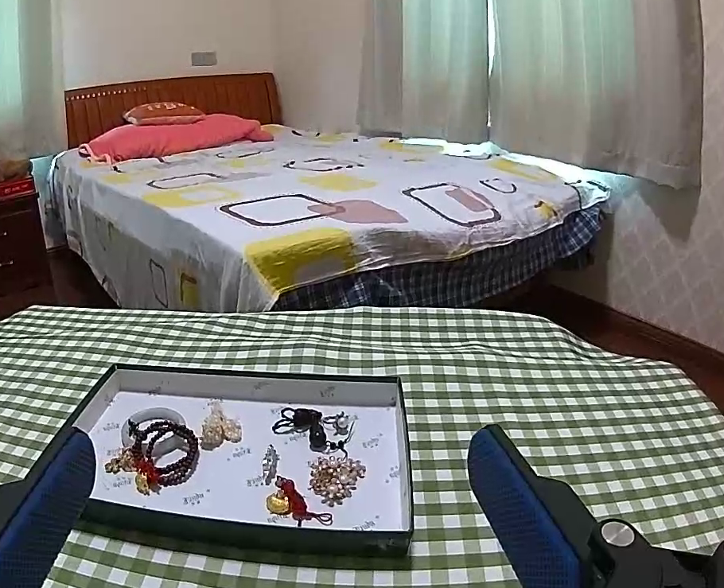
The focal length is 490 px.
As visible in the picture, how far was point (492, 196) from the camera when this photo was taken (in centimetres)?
138.2

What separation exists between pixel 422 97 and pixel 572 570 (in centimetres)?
218.4

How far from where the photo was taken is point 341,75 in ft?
8.30

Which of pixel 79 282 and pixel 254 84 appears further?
pixel 254 84

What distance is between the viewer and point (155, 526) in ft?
1.09

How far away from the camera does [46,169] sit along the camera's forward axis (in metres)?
2.10

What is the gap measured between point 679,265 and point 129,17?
9.618 feet

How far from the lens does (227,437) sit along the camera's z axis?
457mm

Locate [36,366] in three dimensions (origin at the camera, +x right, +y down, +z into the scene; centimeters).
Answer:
(-43.2, 9.8, 54.8)

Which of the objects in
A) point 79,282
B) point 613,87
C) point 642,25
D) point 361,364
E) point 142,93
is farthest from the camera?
point 142,93

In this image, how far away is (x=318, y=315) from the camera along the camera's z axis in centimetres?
74.9

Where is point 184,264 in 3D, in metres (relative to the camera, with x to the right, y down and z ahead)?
(-0.359, -0.061, 0.950)

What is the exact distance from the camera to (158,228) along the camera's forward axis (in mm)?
1032

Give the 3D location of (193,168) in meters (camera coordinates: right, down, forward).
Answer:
(-0.600, -0.461, 1.666)

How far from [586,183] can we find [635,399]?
1.34 m

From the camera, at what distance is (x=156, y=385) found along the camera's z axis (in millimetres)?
516

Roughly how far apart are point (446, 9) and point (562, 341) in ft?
5.55

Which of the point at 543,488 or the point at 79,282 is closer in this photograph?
the point at 543,488

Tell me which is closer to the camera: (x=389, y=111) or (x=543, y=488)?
(x=543, y=488)

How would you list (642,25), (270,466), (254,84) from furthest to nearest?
(254,84) > (642,25) > (270,466)

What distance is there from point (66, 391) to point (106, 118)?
2.30 metres

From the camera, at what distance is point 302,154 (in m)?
1.88

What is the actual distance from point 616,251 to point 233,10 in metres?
2.56
